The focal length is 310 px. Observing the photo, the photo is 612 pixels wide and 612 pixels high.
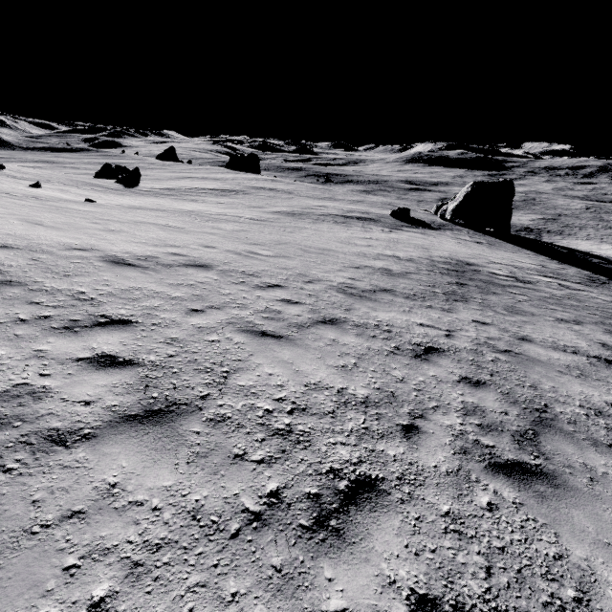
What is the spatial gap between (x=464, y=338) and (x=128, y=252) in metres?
9.04

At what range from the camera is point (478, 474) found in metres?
3.70

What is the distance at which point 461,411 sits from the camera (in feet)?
15.9

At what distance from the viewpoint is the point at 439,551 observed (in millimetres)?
2715

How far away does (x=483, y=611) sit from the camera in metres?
2.38

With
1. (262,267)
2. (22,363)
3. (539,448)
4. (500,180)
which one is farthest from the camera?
(500,180)

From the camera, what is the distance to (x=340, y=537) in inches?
102

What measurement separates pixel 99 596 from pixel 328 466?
6.63 ft

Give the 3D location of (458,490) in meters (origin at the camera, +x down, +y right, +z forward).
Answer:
(2.04, 1.69, 3.40)

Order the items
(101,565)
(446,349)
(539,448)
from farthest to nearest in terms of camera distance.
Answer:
(446,349), (539,448), (101,565)

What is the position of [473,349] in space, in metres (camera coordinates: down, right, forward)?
(1.01, 3.88, 7.08)

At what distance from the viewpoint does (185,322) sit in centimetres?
524

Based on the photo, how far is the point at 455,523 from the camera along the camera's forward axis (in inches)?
118

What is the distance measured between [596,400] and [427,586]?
620 centimetres

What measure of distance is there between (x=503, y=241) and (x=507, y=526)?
36.0 m

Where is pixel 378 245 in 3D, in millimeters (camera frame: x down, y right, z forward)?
(-3721, 4424, 18750)

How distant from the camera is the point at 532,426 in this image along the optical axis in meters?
4.92

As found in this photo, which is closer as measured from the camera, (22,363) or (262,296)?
(22,363)

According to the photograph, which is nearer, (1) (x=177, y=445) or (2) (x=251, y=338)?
(1) (x=177, y=445)

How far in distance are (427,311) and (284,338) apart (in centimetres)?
539

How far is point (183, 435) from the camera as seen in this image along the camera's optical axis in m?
3.11

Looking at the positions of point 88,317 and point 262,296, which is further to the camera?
point 262,296

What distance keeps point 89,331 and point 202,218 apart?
52.4 ft
